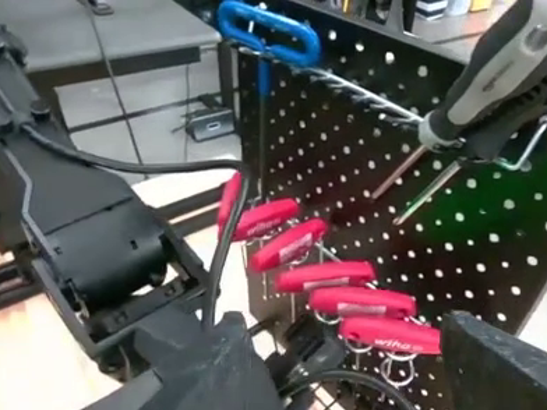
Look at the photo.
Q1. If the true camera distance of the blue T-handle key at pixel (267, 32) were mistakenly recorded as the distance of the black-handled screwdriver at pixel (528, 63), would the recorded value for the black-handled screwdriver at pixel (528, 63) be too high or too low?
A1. too high

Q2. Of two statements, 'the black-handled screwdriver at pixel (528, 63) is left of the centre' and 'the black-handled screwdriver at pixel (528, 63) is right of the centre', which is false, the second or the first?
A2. the first

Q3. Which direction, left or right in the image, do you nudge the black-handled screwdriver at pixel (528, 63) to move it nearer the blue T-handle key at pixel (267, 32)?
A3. left

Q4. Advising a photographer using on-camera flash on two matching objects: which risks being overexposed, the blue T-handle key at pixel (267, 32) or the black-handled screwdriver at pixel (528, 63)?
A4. the black-handled screwdriver

